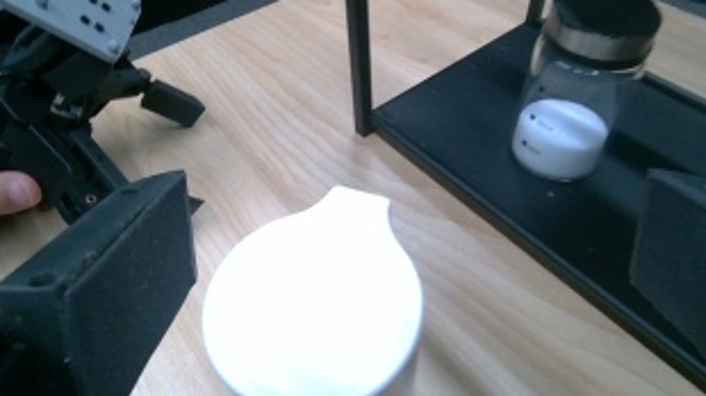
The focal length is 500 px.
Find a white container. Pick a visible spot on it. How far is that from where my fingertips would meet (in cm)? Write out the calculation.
Where the fingertips would meet: at (402, 192), depth ≈ 11.2 cm
White container: at (310, 319), depth ≈ 12.7 cm
Ahead = object depth − fingertip depth = 12.7 − 11.2 = 1.5 cm
Right of the fingertips ≈ -2.2 cm
Down from the fingertips ≈ 3.4 cm
Distance = √(ahead² + right² + down²) = √(1.5² + (-2.2)² + 3.4²) = 4.3 cm
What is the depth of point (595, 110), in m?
0.270
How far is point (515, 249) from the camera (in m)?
0.293
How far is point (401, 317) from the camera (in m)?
0.128
